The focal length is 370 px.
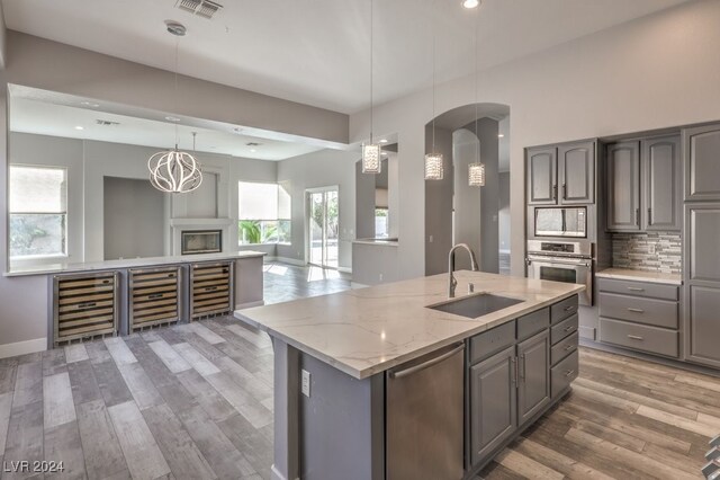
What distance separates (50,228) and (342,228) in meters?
6.67

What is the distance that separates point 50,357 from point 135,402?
68.5 inches

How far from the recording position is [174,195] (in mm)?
9000

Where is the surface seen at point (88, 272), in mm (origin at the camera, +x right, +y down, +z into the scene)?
(-3156, 372, 4305)

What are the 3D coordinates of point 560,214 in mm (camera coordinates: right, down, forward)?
(2222, -280, 4102)

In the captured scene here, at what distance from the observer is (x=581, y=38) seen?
3969mm

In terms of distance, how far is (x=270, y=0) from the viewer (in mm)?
3291

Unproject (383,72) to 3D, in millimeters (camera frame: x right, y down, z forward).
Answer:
(305, -2210, 4902)

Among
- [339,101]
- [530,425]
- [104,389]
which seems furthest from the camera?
[339,101]

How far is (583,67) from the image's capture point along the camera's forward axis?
156 inches

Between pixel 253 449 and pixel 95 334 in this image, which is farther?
pixel 95 334

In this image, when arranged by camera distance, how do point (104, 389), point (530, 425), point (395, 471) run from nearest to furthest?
point (395, 471) → point (530, 425) → point (104, 389)

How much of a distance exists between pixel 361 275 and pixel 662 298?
4680mm

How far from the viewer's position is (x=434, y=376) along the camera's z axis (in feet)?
5.60

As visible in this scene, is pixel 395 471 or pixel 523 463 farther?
pixel 523 463

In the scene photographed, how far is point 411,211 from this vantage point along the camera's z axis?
19.2 ft

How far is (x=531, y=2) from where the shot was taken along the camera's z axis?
10.9 feet

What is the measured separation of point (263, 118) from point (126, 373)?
3895mm

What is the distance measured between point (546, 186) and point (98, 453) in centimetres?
460

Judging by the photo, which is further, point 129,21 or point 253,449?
point 129,21

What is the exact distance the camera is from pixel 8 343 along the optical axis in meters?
3.87

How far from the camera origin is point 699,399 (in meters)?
2.92

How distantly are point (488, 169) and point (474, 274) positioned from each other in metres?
4.83
